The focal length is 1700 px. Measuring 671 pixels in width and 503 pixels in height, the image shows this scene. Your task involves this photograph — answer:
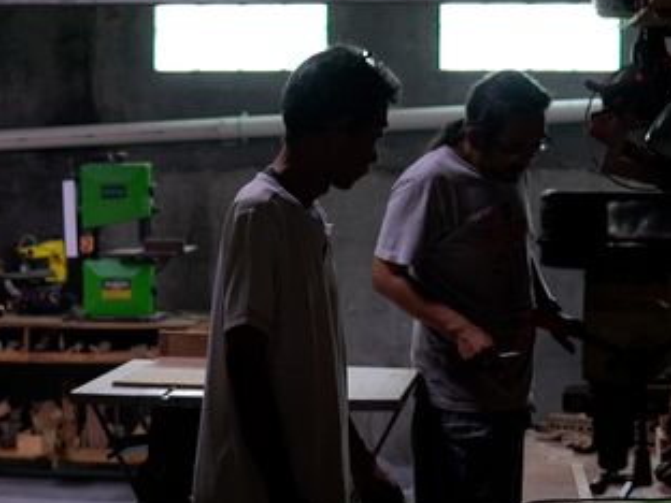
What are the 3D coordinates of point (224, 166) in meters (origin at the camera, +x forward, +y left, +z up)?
(9.26, 0.60, 0.46)

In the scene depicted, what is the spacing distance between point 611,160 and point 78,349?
4789 millimetres

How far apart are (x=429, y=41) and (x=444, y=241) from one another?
4589 mm

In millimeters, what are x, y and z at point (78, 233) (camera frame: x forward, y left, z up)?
(8996, 1368, 99)

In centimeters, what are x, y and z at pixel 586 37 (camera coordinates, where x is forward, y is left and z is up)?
(905, -131, 112)

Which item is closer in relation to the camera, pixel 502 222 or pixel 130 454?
pixel 502 222

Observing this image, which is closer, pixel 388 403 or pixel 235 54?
pixel 388 403

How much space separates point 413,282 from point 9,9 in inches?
210

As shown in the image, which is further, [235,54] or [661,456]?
[235,54]

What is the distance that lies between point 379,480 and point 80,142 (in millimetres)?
5953

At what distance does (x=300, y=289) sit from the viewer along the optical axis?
3.21 m

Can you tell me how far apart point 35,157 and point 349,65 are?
21.0 feet

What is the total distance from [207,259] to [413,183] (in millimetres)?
4764

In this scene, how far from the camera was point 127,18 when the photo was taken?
9329mm

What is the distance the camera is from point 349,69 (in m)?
3.25

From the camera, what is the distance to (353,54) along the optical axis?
3.30 meters

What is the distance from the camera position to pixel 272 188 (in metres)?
3.23

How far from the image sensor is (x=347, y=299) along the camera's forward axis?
9.26m

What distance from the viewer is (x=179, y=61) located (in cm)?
932

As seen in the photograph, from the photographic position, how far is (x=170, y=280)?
370 inches

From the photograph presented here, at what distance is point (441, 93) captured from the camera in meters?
9.12
